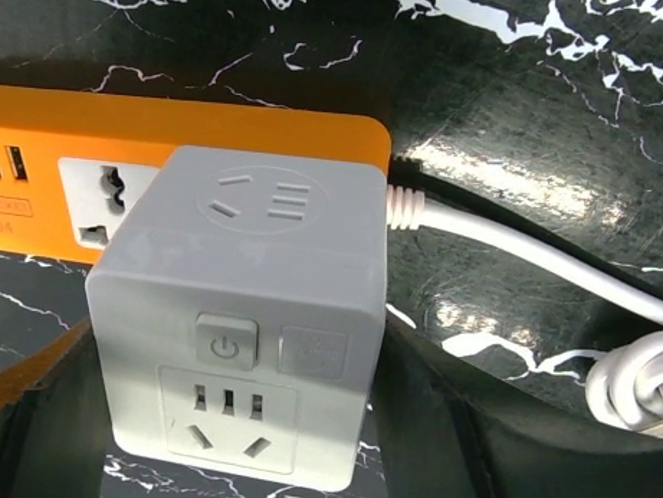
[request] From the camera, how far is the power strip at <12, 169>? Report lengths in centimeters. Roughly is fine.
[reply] 17cm or so.
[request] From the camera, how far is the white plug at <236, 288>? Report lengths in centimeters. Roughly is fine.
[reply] 11cm or so.
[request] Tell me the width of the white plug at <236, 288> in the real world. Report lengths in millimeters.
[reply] Best guess: 57mm.
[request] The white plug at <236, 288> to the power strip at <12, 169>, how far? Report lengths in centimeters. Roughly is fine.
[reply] About 10cm, straight-line.
